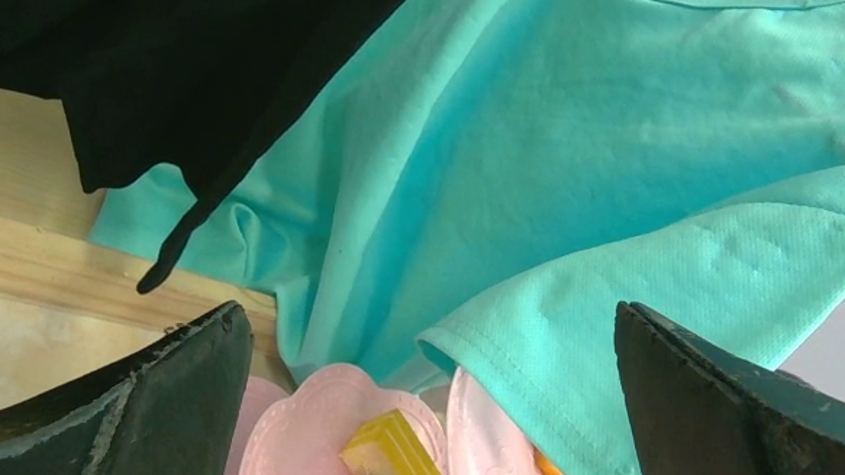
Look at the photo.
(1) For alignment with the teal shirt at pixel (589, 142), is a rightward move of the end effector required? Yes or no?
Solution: yes
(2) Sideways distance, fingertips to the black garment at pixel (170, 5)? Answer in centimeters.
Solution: I'd say 11.3 centimeters to the left.
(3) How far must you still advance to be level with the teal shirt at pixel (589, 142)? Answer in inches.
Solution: About 6.2 inches, forward only.
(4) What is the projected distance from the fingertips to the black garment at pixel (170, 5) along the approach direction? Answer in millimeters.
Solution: 169 millimeters ahead.
